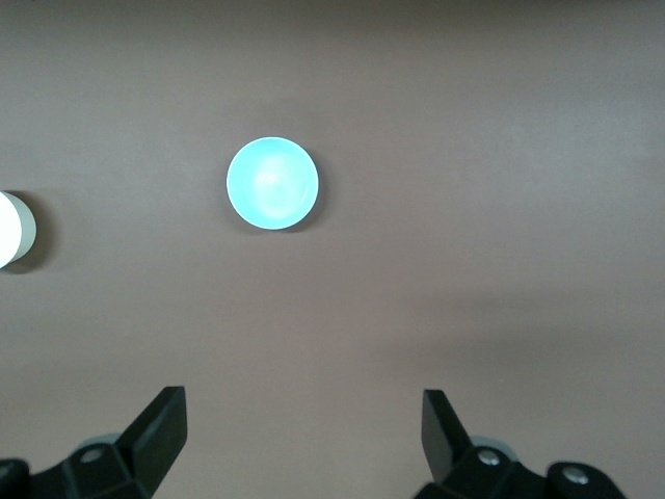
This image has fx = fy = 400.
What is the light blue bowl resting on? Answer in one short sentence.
The light blue bowl is resting on a flat greyish surface.
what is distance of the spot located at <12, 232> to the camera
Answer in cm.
52.6
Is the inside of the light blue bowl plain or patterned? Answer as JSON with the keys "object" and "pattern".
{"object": "light blue bowl", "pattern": "plain"}
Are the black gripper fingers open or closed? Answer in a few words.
Open, spread apart
